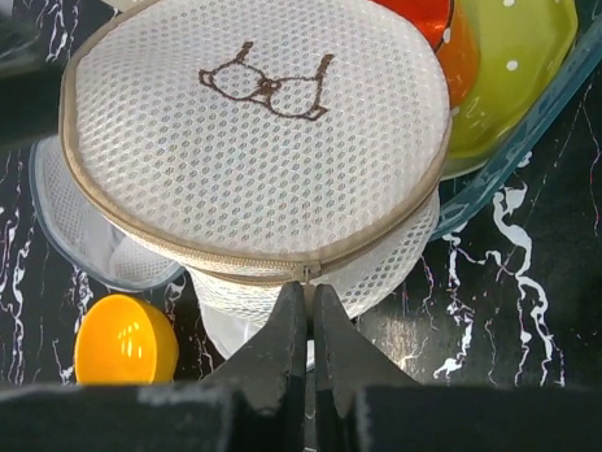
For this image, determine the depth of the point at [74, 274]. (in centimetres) 60.6cm.
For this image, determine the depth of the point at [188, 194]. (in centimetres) 17.7cm.
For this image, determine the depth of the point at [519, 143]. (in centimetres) 28.5cm.
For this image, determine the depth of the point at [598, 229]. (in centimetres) 32.9cm.
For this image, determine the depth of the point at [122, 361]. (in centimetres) 49.9cm.
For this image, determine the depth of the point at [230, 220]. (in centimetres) 17.1cm.
